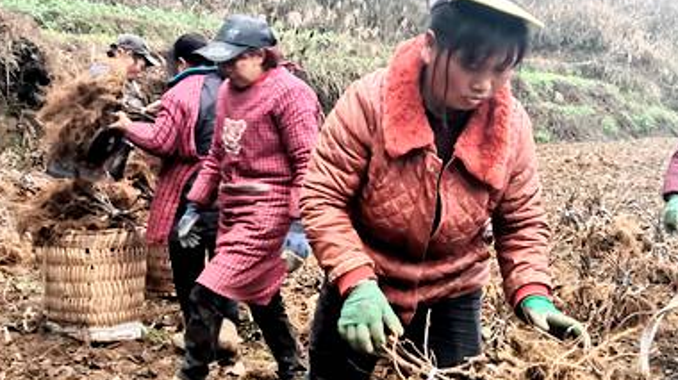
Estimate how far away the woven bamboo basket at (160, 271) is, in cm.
510.5
